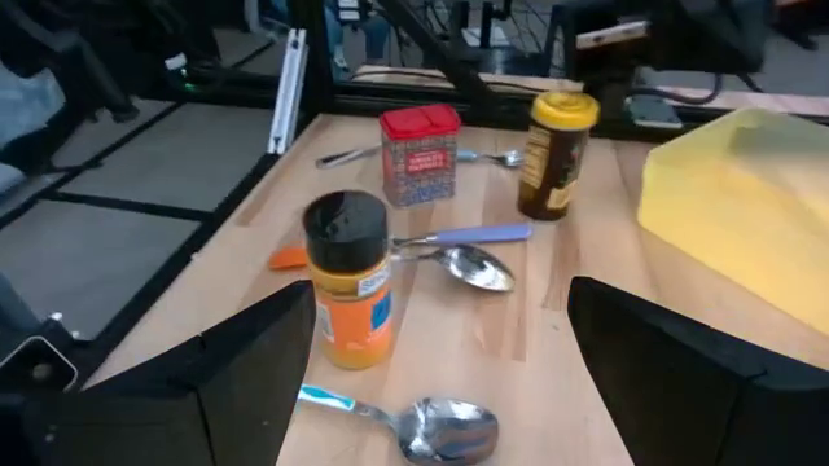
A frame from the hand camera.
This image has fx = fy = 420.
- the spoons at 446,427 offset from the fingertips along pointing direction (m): 0.08
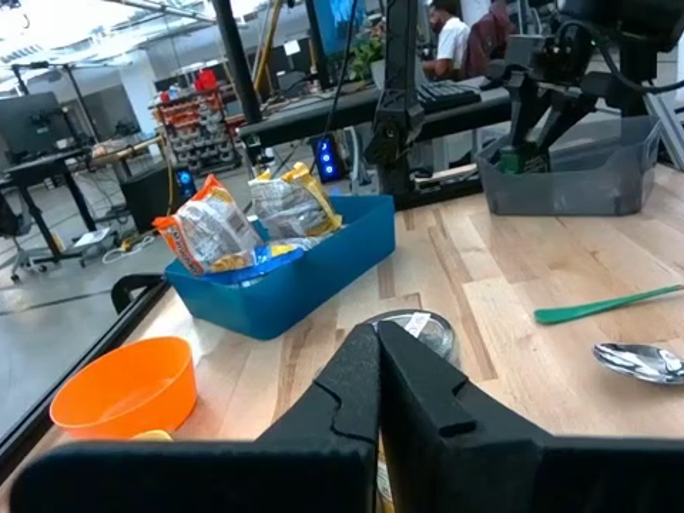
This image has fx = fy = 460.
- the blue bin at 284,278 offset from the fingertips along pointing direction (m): 0.34
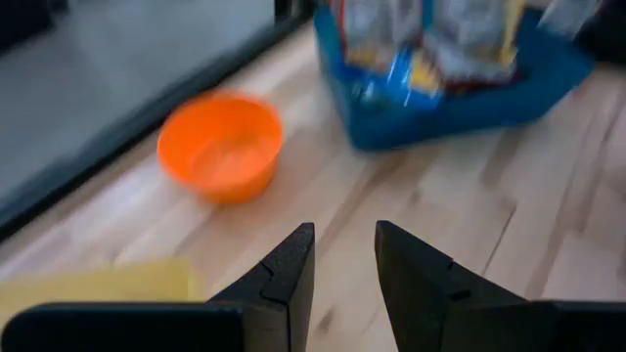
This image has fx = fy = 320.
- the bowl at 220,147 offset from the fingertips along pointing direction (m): 0.24
